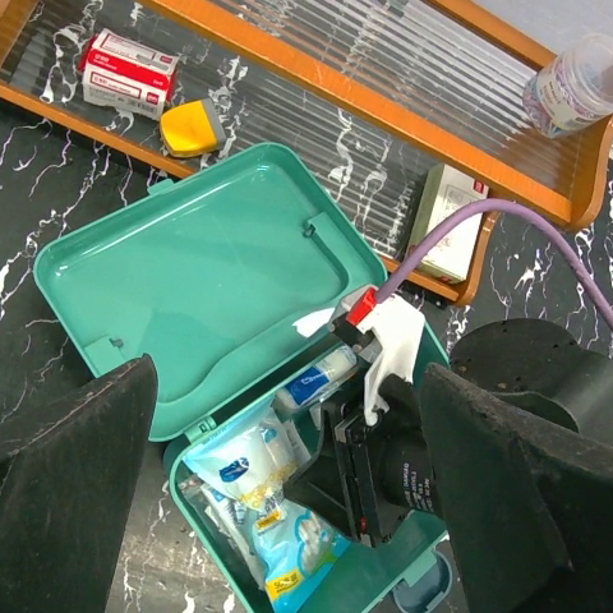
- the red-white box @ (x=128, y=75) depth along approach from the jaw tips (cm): 34.2
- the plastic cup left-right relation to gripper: right
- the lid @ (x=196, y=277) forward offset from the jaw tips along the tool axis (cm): 17.5
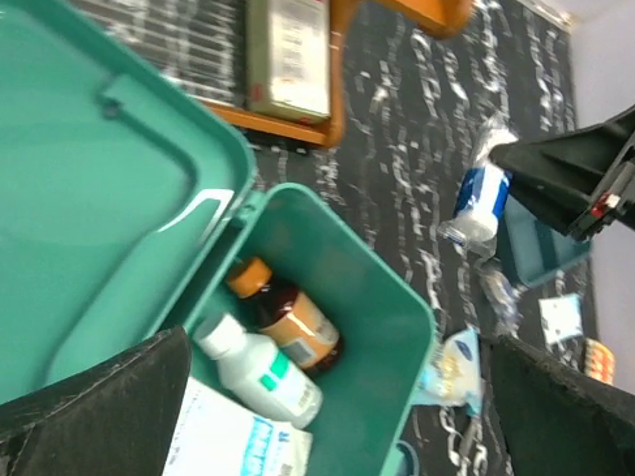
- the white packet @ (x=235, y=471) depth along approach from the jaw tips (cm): 3.0
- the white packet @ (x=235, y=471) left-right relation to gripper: left
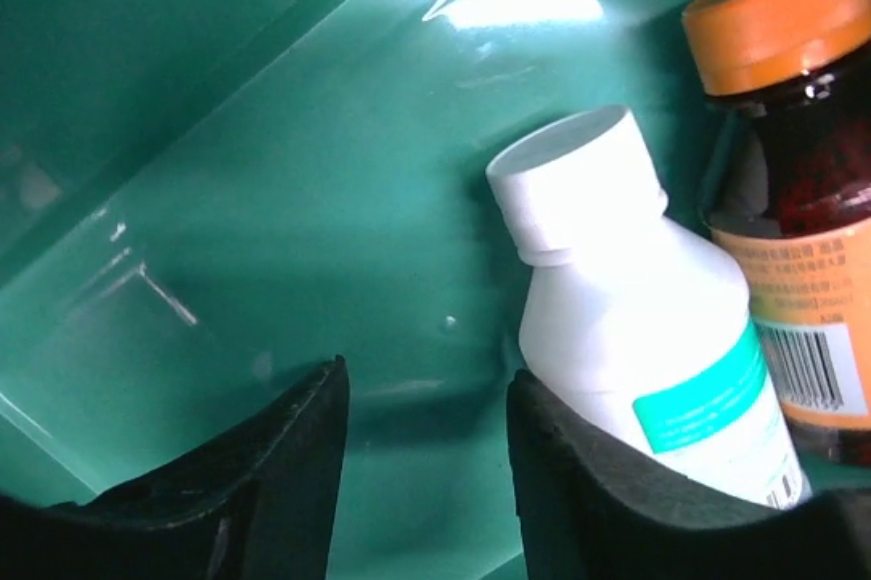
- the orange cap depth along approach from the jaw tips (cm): 2.2
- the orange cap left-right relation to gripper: right
